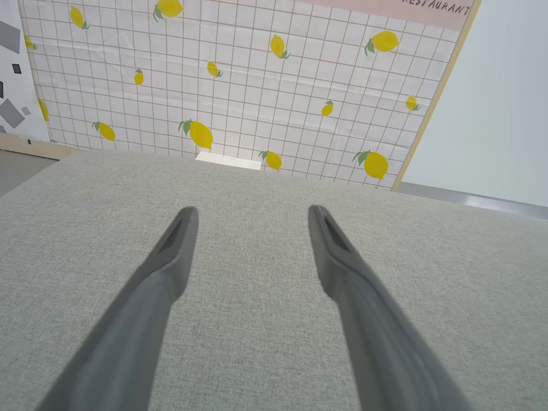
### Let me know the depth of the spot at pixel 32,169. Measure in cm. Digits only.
91.8

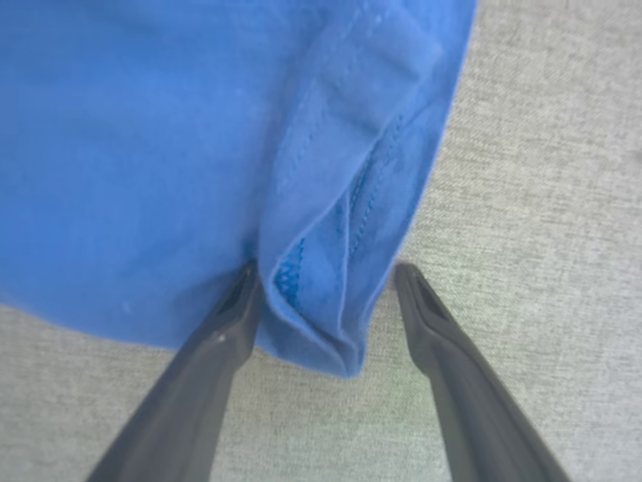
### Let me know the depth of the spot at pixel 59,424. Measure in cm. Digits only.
10.6

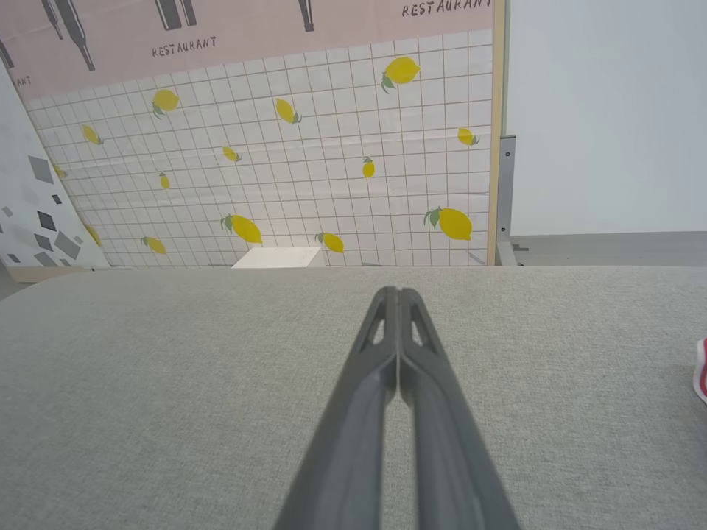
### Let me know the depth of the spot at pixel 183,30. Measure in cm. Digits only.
83.0

